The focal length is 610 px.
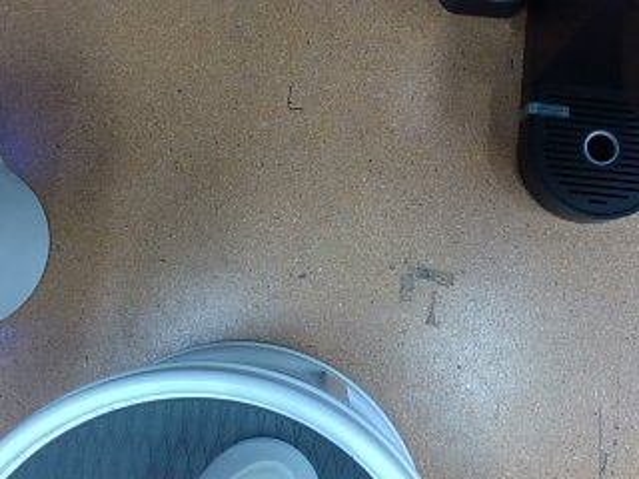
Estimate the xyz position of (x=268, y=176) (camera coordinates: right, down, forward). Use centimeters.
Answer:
(-5.2, -5.4, 52.5)

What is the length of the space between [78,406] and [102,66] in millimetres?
325

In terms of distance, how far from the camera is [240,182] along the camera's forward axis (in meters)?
0.525

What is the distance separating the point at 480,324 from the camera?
512 mm

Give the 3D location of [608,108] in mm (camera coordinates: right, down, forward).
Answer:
(227, -106, 502)

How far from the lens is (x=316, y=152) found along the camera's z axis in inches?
20.77

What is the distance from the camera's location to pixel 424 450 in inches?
19.76

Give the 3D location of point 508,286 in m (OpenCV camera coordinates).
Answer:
(0.150, 0.040, 0.516)

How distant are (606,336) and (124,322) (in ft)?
1.314

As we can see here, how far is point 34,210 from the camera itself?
1.676ft

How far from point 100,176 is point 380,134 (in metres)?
0.242

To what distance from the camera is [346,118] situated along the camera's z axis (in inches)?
20.89

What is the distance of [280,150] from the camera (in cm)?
52.8

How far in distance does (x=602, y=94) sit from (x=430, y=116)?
138 millimetres

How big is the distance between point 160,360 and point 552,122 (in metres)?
0.372

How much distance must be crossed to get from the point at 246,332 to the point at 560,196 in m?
0.279

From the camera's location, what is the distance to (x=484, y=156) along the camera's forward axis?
527 millimetres

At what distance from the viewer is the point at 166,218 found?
0.522 meters
